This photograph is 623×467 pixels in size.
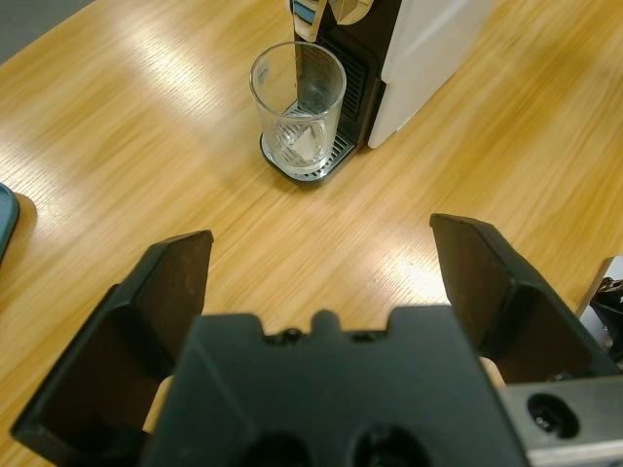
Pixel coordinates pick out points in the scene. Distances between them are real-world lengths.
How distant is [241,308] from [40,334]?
0.606 feet

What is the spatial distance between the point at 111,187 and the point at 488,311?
35.4 cm

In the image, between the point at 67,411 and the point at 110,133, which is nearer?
the point at 67,411

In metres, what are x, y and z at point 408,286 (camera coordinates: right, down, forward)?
(0.091, 0.034, 0.290)

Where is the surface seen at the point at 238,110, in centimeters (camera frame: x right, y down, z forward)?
(-9.1, -16.4, 33.4)

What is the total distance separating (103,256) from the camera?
283 millimetres

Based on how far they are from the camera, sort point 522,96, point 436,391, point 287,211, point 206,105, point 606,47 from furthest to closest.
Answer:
point 606,47, point 522,96, point 206,105, point 287,211, point 436,391

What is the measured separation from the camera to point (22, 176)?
30.0cm

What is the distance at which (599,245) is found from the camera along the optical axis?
0.313m

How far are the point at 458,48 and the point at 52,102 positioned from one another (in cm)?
45.3

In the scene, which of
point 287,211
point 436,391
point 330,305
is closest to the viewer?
point 436,391

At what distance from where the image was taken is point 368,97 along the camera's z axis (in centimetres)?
24.0

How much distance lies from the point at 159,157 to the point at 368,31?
24.3 centimetres

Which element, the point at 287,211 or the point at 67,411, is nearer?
the point at 67,411

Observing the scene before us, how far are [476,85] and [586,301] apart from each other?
0.918 ft

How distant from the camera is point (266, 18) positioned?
373mm

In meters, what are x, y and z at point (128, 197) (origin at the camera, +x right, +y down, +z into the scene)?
(-0.197, -0.056, 0.300)

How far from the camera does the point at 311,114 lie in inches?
11.97

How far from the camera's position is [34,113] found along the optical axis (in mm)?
320

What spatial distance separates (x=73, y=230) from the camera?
11.32 inches

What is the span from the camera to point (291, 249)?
0.294 meters

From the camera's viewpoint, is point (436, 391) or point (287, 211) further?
point (287, 211)

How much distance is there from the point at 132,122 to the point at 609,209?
55.3cm
